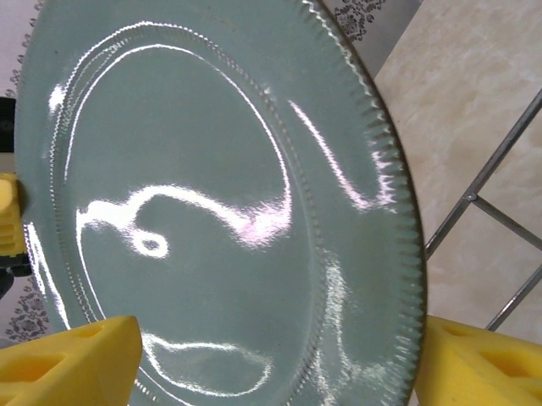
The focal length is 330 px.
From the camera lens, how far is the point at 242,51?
3.74 inches

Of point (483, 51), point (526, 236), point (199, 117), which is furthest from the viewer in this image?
point (483, 51)

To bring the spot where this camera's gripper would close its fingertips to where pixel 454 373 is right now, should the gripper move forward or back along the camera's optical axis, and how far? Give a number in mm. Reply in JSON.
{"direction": "back", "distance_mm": 20}

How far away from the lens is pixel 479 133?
30.3 centimetres

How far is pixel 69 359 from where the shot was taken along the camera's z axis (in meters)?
0.065

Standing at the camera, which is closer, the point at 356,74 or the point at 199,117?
the point at 356,74

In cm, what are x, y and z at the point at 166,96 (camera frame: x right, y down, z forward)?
(-4.2, -4.5, 13.4)

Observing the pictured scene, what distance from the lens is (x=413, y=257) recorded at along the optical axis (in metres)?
0.066

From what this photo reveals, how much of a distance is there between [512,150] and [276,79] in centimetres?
26.4

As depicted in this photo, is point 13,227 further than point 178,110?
Yes

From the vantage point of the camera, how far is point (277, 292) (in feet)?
0.375

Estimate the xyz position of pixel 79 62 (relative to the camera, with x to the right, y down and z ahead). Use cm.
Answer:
(-9.0, -6.8, 15.5)

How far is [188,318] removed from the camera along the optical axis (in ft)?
0.490

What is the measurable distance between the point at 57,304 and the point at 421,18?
0.581m

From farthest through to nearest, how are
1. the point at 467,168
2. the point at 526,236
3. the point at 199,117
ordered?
1. the point at 467,168
2. the point at 526,236
3. the point at 199,117

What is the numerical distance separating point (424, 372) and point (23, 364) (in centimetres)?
9.1

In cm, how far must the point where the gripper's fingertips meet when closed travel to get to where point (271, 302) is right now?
2.4

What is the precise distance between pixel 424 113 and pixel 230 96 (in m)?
0.348

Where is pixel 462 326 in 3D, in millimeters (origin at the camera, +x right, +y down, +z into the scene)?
(48, 30, 83)

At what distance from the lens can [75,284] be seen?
19.1 cm

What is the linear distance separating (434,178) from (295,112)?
0.291 m

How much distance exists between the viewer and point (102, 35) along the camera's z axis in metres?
0.141

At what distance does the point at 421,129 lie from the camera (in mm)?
381

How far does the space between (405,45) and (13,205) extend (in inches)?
21.16

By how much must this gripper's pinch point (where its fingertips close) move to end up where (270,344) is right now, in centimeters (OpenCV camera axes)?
(-0.1, 1.5, 2.8)

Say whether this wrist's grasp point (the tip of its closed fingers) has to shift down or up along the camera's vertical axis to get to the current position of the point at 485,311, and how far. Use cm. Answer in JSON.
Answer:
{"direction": "down", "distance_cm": 3.8}

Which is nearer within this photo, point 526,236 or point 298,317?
point 298,317
